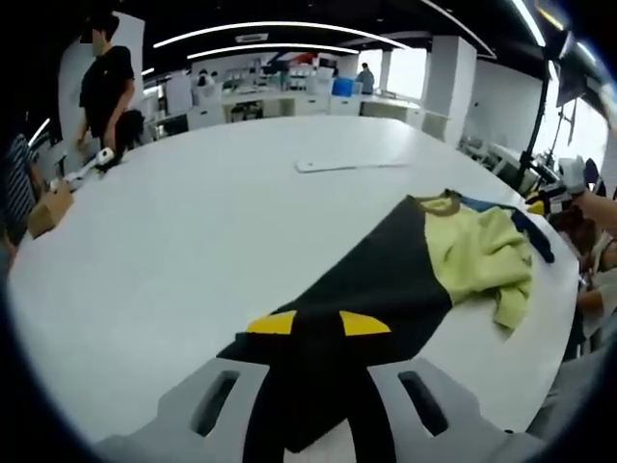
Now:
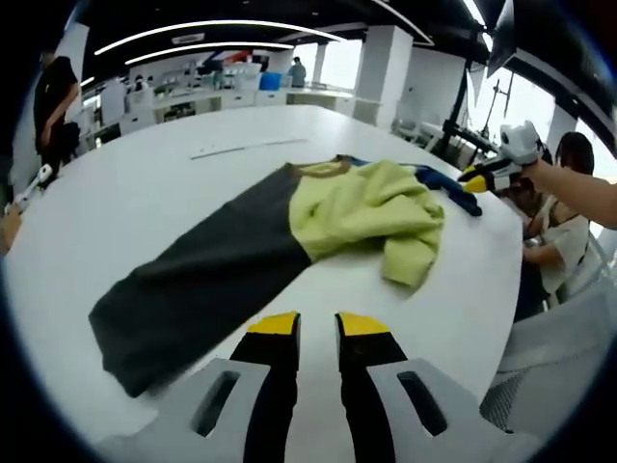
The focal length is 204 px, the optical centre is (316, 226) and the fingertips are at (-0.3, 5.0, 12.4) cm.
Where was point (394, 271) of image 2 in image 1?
[504, 317]
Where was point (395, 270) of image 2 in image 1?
[505, 317]
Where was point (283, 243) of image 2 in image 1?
[435, 290]
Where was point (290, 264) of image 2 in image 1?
[440, 311]
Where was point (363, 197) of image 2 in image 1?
[481, 245]
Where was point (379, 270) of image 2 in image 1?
[491, 315]
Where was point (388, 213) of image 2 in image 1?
[504, 266]
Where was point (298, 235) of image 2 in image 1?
[443, 282]
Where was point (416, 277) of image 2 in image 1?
[517, 322]
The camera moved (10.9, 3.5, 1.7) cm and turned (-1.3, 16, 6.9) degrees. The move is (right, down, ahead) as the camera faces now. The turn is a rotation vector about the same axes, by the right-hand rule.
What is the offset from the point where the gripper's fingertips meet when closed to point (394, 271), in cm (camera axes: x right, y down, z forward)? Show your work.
Match in image 1: (504, 317)
Lens distortion: too large to triangulate
Depth ≈ 18.2 cm
Right of the camera ≈ 7.5 cm
Down from the camera ≈ 4.3 cm
Offset = (right, down, depth) − fingertips = (7.5, 4.3, 18.2) − (-0.3, 5.0, 12.4) = (7.8, -0.7, 5.8) cm
Between the fingers? no
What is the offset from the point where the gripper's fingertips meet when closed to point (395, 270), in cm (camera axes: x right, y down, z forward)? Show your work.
Match in image 1: (505, 317)
Lens distortion: too large to triangulate
Depth ≈ 18.2 cm
Right of the camera ≈ 7.6 cm
Down from the camera ≈ 4.2 cm
Offset = (right, down, depth) − fingertips = (7.6, 4.2, 18.2) − (-0.3, 5.0, 12.4) = (7.9, -0.8, 5.8) cm
Between the fingers? no
